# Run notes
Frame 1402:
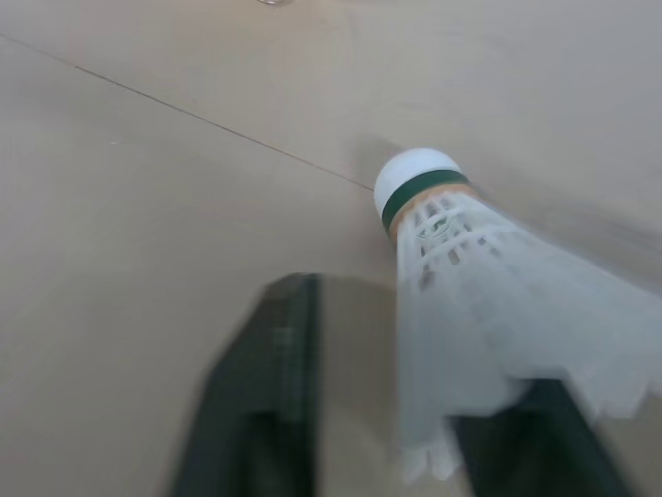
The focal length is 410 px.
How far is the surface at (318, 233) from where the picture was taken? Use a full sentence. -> The picture puts the surface at (318, 233) at a depth of 11.5 cm.
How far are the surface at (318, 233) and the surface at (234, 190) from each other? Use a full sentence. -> As the crow flies, the surface at (318, 233) to the surface at (234, 190) is 2.7 cm.
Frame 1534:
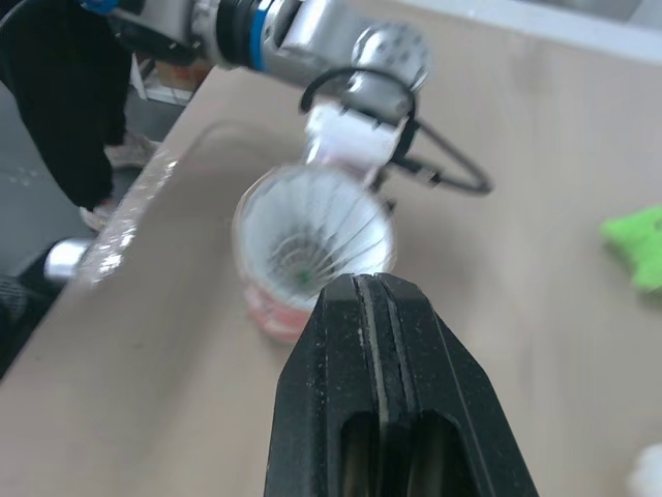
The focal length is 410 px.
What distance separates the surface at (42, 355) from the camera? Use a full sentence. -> In camera coordinates, the surface at (42, 355) has a depth of 28.1 cm.
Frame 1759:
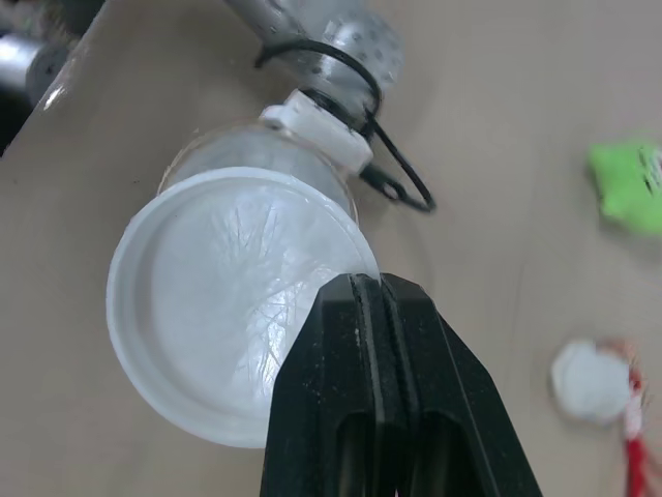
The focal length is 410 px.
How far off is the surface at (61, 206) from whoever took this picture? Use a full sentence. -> The depth of the surface at (61, 206) is 24.3 cm.
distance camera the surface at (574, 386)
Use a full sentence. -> In camera coordinates, the surface at (574, 386) has a depth of 32.0 cm.
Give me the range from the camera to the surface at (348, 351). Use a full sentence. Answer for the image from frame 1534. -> The camera is separated from the surface at (348, 351) by 6.3 cm.
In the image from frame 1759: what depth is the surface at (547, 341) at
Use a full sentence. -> The picture puts the surface at (547, 341) at a depth of 34.1 cm.
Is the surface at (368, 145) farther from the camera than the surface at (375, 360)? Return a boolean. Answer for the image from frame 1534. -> true
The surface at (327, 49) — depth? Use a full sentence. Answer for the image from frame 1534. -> The surface at (327, 49) is at a depth of 27.8 cm.
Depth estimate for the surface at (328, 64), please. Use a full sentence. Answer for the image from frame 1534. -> The camera depth at the surface at (328, 64) is 28.2 cm.
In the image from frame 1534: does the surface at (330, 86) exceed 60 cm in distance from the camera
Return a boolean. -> false
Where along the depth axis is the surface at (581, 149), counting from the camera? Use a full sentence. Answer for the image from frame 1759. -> The surface at (581, 149) has a depth from the camera of 40.6 cm.
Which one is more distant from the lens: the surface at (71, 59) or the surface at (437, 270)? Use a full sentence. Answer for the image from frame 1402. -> Comparing the surface at (437, 270) and the surface at (71, 59), the more distant object is the surface at (71, 59).
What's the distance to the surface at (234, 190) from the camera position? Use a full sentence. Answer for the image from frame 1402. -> The z-distance from the camera to the surface at (234, 190) is 11.6 cm.
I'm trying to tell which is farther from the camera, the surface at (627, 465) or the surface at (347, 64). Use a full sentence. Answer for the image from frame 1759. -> Given the surface at (627, 465) and the surface at (347, 64), the farther one from the lens is the surface at (627, 465).
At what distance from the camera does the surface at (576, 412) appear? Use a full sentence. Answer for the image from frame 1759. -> Along the camera's viewing axis, the surface at (576, 412) is 33.5 cm out.
